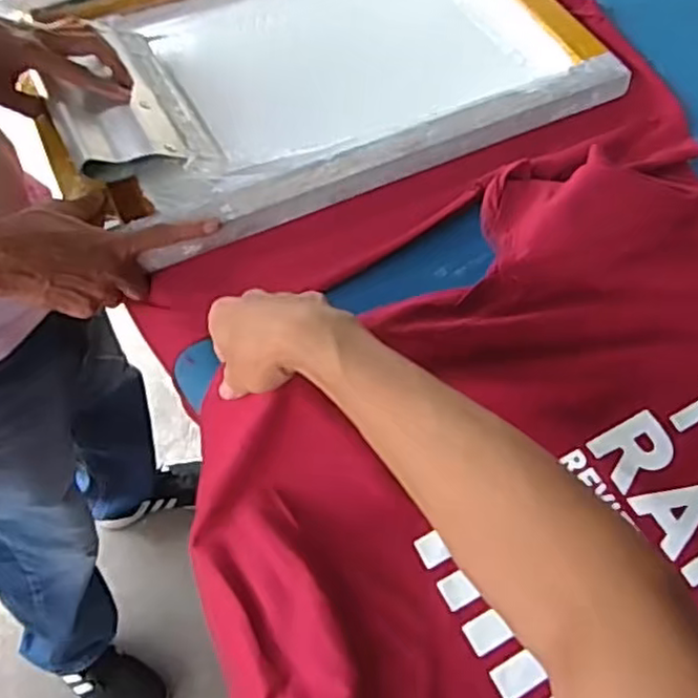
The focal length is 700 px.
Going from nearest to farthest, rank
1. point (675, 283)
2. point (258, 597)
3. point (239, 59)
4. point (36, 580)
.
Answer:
point (258, 597) < point (675, 283) < point (239, 59) < point (36, 580)

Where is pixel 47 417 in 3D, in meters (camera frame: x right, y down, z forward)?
(-0.337, 0.079, 0.853)

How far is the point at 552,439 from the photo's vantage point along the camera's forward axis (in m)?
0.569

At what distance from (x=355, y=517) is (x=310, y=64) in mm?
585

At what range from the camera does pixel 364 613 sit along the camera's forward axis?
502 millimetres

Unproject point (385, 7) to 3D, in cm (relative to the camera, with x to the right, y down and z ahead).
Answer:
(5.3, -43.7, 90.3)

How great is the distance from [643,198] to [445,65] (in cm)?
32.9

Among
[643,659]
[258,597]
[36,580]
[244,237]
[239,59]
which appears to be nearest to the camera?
[643,659]

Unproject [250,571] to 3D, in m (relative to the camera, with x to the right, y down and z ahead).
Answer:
(-0.067, 0.161, 0.515)

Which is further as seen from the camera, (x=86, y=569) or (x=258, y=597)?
(x=86, y=569)

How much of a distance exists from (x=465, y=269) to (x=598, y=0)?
20.14 inches

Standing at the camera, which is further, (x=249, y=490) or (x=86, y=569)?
(x=86, y=569)

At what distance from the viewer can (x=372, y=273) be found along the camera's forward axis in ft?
2.299

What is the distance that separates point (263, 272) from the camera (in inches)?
27.67

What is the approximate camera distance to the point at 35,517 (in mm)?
916

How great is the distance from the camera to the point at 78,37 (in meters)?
0.750

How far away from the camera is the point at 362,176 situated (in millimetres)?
718

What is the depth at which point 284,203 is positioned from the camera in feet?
2.297

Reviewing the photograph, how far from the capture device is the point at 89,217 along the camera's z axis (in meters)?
0.688

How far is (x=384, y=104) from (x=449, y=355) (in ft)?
1.295

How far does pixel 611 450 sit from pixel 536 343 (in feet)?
0.367

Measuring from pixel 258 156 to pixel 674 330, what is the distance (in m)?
0.467

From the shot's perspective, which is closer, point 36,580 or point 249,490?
point 249,490
